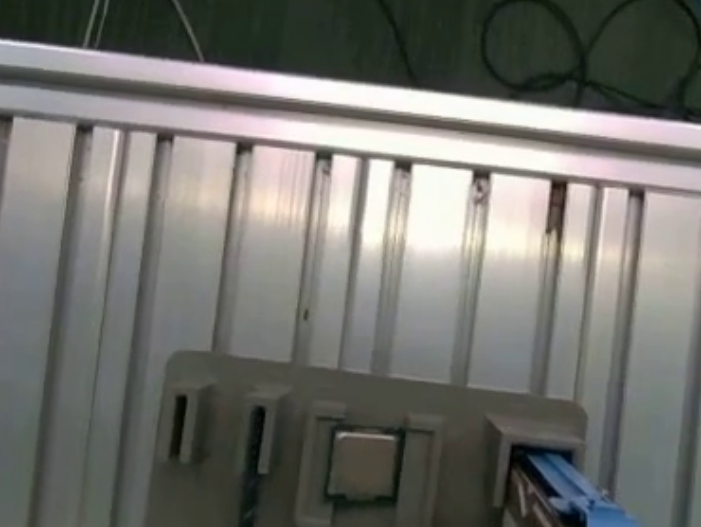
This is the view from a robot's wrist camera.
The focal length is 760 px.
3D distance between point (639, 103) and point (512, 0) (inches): 10.6
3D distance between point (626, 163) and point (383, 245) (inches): 5.1
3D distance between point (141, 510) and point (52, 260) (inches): 5.2
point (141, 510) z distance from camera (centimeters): 37.9
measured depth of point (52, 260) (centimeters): 39.1
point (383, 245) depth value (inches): 15.0
